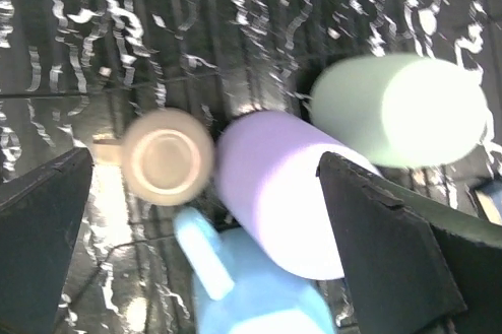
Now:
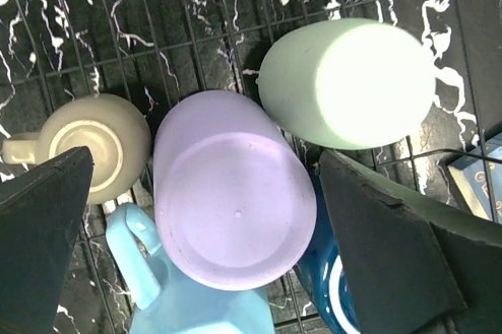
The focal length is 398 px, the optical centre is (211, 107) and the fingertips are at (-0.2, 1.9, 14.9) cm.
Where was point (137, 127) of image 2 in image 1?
[207, 139]
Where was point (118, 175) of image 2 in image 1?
[195, 180]
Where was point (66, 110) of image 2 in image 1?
[146, 119]
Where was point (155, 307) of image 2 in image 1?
[232, 297]
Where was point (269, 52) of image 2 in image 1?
[324, 79]
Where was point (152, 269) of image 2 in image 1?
[225, 266]
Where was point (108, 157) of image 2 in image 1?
[185, 163]
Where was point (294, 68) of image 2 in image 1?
[357, 94]
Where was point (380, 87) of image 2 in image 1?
[437, 114]
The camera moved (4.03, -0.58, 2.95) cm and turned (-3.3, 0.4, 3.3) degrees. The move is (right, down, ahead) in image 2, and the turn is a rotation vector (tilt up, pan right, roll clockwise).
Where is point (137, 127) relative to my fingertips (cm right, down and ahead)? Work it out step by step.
Same point in image 1: (207, 139)
Lens distortion: small
With the camera's turn undone = (207, 139) rotated by (3.3, -0.4, -3.3) degrees = (205, 116)
Parallax in x = 205 - 137 = 68 px
Pixels from centre = 205 - 211 = -6 px
Depth = (focal length * move right - pixels from centre * move ahead) / parallax = (398 * 4.03 - (-6) * 2.95) / 68 = (1603.94 - (-17.7)) / 68 = 1621.64 / 68 = 23.8 cm
Right of the camera = (x - centre x) * depth / focal length = (137 - 211) * 23.8 / 398 = -4.4 cm
Down from the camera = (y - centre y) * depth / focal length = (127 - 107) * 23.8 / 398 = 1.2 cm
Offset = (right, down, depth) - fingertips = (-4.4, 1.2, 23.8) - (-0.2, 1.9, 14.9) = (-4.2, -0.7, 8.9) cm
Between the fingers? no
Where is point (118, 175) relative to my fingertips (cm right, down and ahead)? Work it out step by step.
Same point in image 1: (195, 180)
Lens distortion: small
With the camera's turn undone = (195, 180) rotated by (3.3, -0.4, -3.3) degrees = (196, 157)
Parallax in x = 196 - 118 = 78 px
Pixels from centre = 196 - 211 = -15 px
Depth = (focal length * move right - pixels from centre * move ahead) / parallax = (398 * 4.03 - (-15) * 2.95) / 78 = (1603.94 - (-44.25)) / 78 = 1648.19 / 78 = 21.1 cm
Right of the camera = (x - centre x) * depth / focal length = (118 - 211) * 21.1 / 398 = -4.9 cm
Down from the camera = (y - centre y) * depth / focal length = (175 - 107) * 21.1 / 398 = 3.6 cm
Offset = (right, down, depth) - fingertips = (-4.9, 3.6, 21.1) - (-0.2, 1.9, 14.9) = (-4.7, 1.7, 6.2) cm
Between the fingers? no
